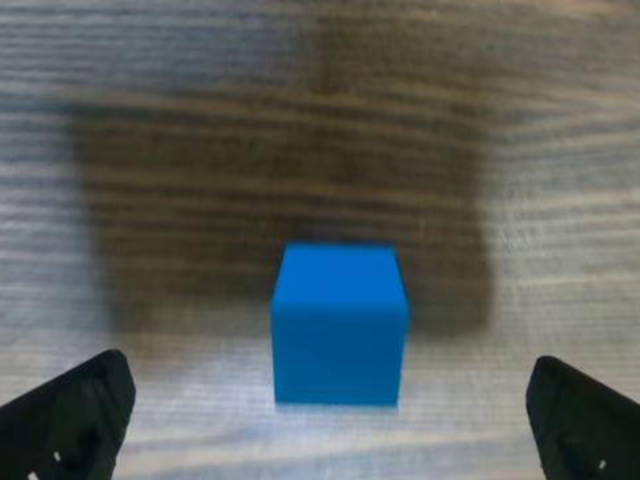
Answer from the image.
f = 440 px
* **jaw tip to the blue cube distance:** 0.9 inches.
